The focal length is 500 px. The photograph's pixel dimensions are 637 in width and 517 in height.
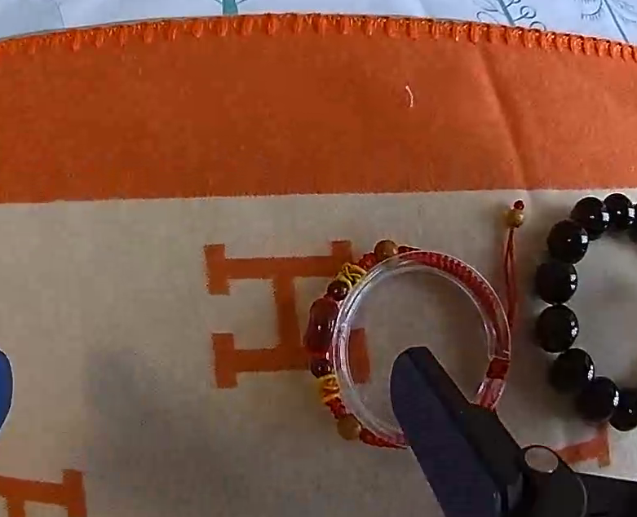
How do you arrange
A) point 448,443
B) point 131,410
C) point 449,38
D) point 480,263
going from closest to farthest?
1. point 448,443
2. point 131,410
3. point 480,263
4. point 449,38

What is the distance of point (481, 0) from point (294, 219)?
14.5 centimetres

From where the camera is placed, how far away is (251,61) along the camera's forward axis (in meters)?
0.173

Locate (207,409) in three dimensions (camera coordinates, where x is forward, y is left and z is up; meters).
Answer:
(0.137, 0.030, -0.044)

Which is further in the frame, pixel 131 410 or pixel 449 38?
pixel 449 38

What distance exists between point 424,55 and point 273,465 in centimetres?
15.7

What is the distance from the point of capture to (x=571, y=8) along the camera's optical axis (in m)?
0.215

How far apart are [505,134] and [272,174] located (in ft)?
0.302

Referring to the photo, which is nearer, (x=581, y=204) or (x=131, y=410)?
(x=131, y=410)

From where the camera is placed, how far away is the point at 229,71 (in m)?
0.171

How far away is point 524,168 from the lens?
0.177 m

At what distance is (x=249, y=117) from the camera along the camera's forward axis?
16.6cm

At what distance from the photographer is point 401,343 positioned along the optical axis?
0.496 ft

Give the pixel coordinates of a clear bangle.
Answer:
(411, 333)

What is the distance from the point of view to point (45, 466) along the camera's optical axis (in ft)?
0.405

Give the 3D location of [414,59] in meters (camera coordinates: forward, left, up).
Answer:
(0.184, -0.041, 0.075)

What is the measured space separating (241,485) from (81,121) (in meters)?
0.132

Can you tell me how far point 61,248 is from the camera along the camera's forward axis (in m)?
0.143
